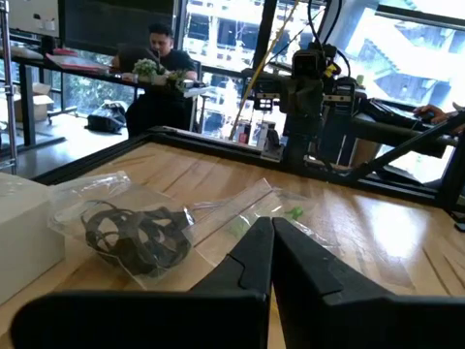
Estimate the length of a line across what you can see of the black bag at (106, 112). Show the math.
Real span ≈ 38.1 cm
Edge pixels: (105, 132), (107, 100)
Apparent span = √((107 − 105)² + (132 − 100)²) = 32 px
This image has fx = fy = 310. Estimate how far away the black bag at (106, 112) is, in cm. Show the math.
Depth = focal length × real span ÷ apparent span = 310 × 38.1 ÷ 32 = 369.1 cm
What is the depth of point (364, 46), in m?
2.677
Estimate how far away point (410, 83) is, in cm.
271.6
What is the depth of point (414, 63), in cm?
266.5
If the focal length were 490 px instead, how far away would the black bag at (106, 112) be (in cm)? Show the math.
Depth = focal length × real span ÷ apparent span = 490 × 38.1 ÷ 32 = 583.4 cm
